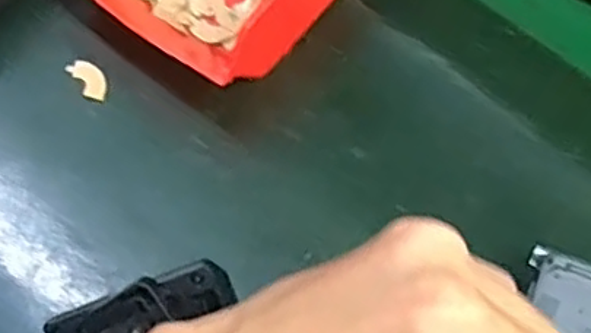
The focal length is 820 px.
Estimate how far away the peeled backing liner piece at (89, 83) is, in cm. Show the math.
Endpoints: (76, 60), (104, 101)
True size ≈ 2.5 cm
Apparent size = √((104 − 76)² + (101 − 60)²) = 50 px
Depth = focal length × true size ÷ apparent size = 820 × 2.5 ÷ 50 = 41.0 cm
